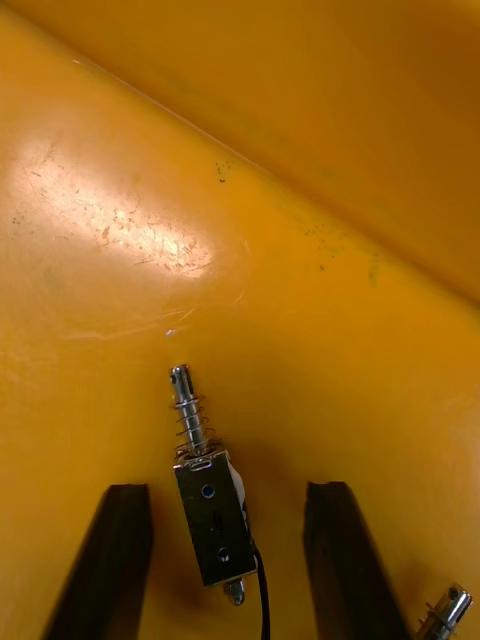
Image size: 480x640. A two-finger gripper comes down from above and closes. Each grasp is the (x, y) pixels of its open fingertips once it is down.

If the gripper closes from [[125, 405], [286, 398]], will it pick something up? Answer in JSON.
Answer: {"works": false, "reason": "misses"}

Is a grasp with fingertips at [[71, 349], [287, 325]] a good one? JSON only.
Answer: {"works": false, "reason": "misses"}

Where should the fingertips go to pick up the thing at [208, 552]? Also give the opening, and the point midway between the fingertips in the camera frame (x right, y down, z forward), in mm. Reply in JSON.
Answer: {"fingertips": [[145, 528], [284, 486]], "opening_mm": 38, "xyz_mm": [-4, 52, 104]}

